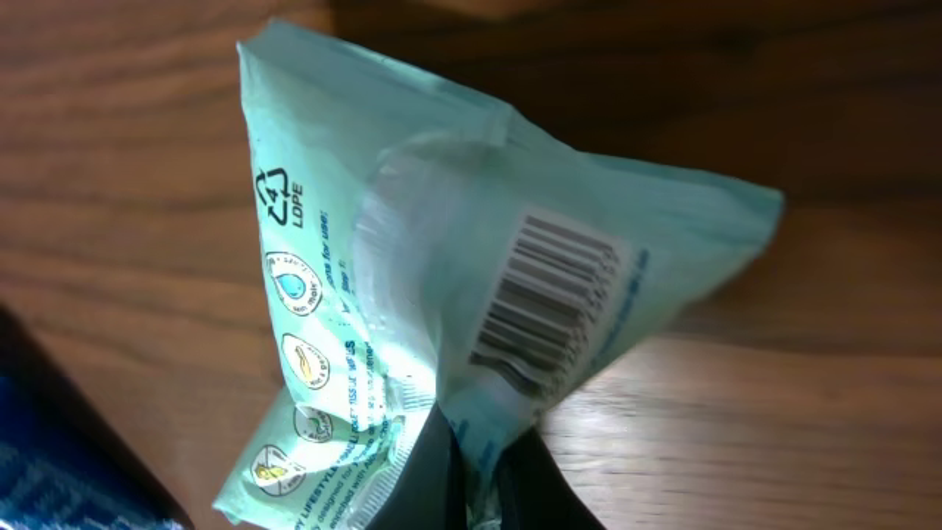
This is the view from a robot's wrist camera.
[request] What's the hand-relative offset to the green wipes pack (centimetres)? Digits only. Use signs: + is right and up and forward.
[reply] (0, 4, 0)
